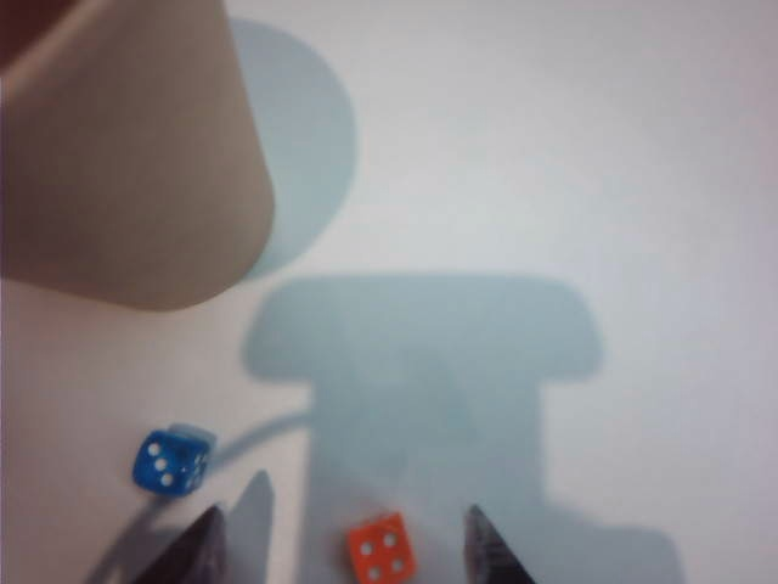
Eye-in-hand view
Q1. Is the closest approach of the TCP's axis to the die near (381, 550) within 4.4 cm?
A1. yep

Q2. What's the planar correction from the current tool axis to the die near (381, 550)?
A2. right by 0.6 cm, down by 2.4 cm

